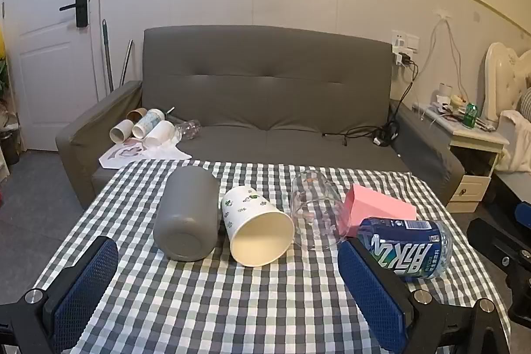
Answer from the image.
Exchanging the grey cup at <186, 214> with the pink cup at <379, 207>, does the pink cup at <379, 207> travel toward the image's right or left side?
left

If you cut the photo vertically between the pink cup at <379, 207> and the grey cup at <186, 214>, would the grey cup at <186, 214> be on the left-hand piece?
yes

